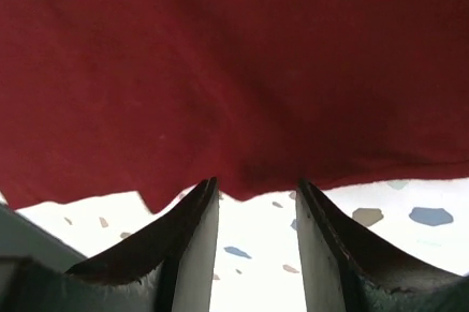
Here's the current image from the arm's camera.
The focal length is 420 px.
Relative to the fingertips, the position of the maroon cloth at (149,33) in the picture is higher.
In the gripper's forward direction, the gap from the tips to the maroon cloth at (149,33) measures 35 mm.
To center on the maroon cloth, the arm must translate left.
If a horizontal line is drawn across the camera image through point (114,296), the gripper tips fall above it.
